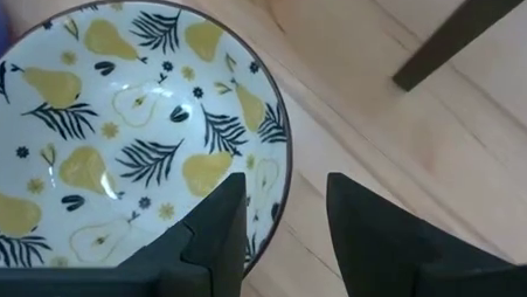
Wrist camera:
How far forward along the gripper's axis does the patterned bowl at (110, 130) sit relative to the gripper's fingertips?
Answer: Approx. 63 mm.
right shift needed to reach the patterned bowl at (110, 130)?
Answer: No
